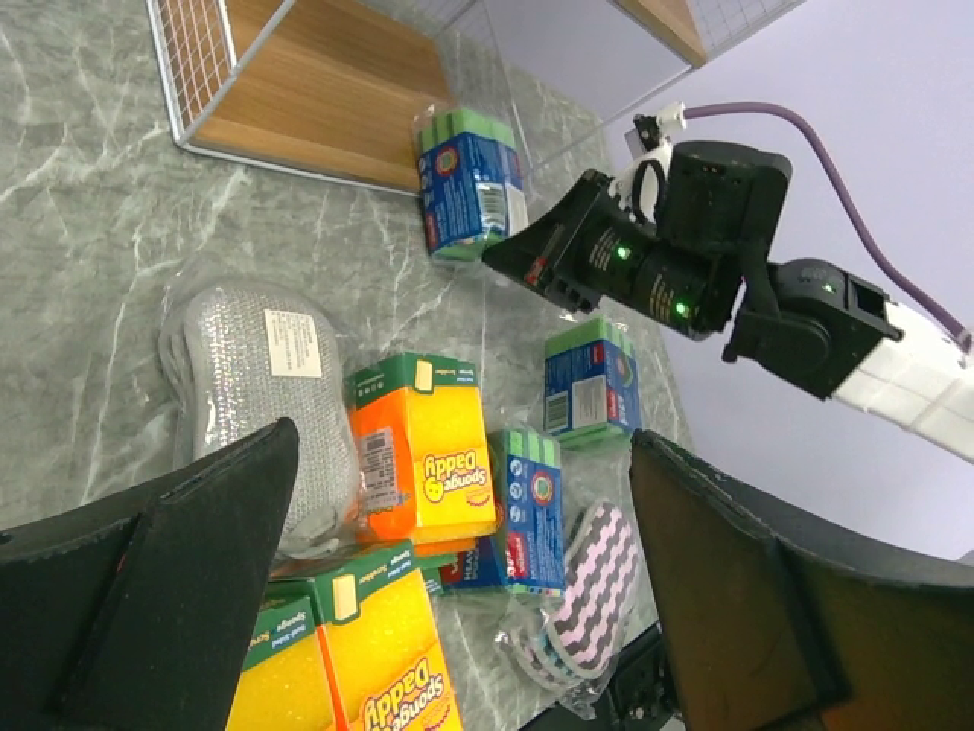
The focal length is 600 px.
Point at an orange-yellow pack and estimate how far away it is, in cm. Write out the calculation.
Pixel: (417, 414)
Endpoints: (413, 354), (430, 553)
Span in the image = √((430 - 413)² + (553 - 354)²) = 200 px
Physical span ≈ 13.1 cm
Depth = focal length · physical span / span in the image = 600 · 13.1 / 200 = 39.3 cm
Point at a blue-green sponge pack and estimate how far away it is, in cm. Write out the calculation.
Pixel: (519, 559)
Endpoints: (502, 589), (512, 430)
Span in the image = √((512 - 502)² + (589 - 430)²) = 159 px
Physical span ≈ 11.2 cm
Depth = focal length · physical span / span in the image = 600 · 11.2 / 159 = 42.3 cm
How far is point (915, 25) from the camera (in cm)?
69.9
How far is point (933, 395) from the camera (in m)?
0.344
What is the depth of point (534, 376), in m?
0.611
